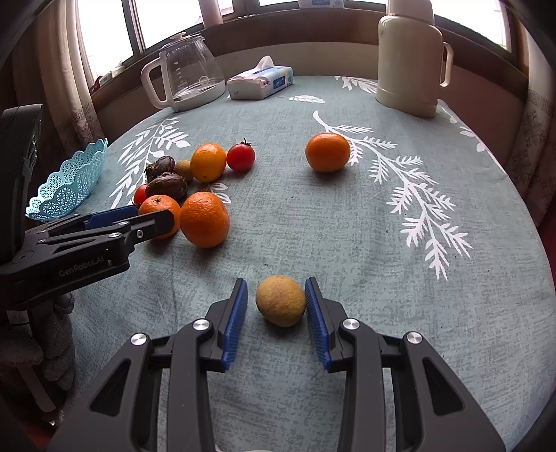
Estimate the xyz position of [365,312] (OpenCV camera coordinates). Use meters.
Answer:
(0.052, 0.048, 0.109)

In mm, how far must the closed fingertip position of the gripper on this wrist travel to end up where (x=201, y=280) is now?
54

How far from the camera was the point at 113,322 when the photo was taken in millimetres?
119

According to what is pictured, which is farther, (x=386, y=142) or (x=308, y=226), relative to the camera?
(x=386, y=142)

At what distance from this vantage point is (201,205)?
0.452 feet

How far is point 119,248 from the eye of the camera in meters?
0.09

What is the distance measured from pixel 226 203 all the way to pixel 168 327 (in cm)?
11.4

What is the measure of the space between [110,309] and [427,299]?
232mm

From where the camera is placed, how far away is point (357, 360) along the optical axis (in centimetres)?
5.5

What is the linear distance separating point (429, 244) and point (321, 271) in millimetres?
85

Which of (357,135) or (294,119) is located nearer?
(357,135)

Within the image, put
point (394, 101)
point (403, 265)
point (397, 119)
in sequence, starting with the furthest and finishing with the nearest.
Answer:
point (394, 101) > point (397, 119) > point (403, 265)

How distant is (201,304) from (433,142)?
1.036 ft

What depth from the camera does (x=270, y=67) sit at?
0.39 meters

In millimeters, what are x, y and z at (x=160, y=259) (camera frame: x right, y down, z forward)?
(-95, 24, 156)

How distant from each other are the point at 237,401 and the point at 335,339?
2.65 inches

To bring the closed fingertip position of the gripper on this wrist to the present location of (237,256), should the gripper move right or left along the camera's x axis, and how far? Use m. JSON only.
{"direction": "left", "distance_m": 0.029}

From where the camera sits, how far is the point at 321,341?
0.07m

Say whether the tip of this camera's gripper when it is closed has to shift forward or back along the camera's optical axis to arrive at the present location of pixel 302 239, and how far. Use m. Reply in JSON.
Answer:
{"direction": "forward", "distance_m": 0.021}

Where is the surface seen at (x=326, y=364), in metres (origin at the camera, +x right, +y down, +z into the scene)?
(0.017, 0.046, 0.061)

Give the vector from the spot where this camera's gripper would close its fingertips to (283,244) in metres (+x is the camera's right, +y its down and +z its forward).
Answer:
(0.004, -0.026, 0.021)

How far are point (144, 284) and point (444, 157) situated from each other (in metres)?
0.34

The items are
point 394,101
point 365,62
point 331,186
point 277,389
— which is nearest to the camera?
point 277,389

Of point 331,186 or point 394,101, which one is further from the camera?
point 394,101

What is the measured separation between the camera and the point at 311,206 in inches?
6.63

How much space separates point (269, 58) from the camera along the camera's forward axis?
0.38 m

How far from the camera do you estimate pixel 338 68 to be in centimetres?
46.9
